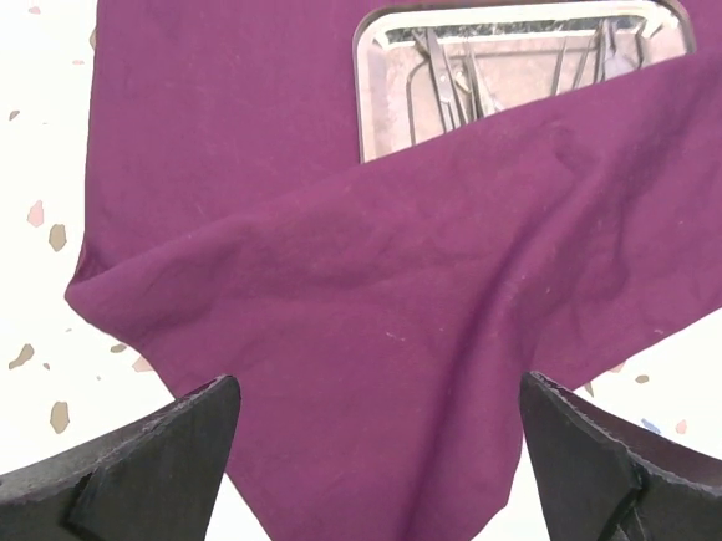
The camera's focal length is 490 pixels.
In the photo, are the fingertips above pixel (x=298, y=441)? Yes.
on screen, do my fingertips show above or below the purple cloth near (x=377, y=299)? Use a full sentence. The fingertips appear below the purple cloth near (x=377, y=299) in the frame.
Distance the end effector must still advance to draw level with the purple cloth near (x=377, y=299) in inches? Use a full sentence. Counting only the direction the gripper points, the purple cloth is ahead of the jaw tips by 5.2 inches.
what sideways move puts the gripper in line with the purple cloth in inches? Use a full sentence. The arm's lateral step to align the jaws with the purple cloth is 0.4 inches to the left.
